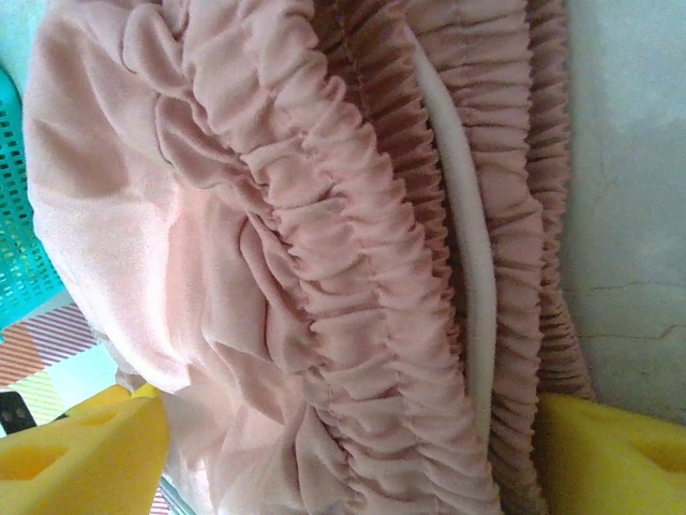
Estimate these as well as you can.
What's the z-distance of the point at (629, 333) from the camera?
0.081 m
0.04 m: is the point at (503, 166) farther than that from the camera? Answer yes or no.
yes
Depth reading at the point at (611, 65)?
0.068 m
